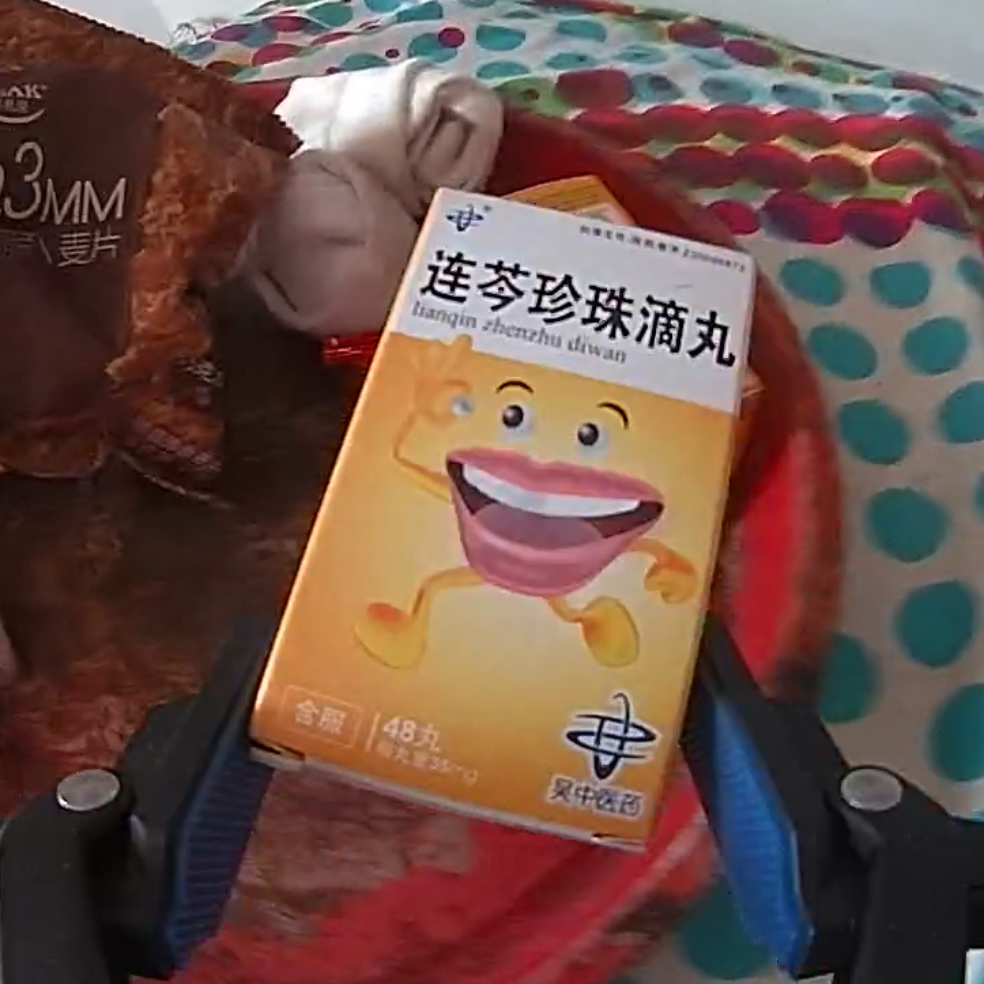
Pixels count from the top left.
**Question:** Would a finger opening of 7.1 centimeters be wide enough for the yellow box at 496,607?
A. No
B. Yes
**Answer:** B.

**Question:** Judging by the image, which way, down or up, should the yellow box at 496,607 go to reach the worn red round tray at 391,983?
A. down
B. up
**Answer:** A.

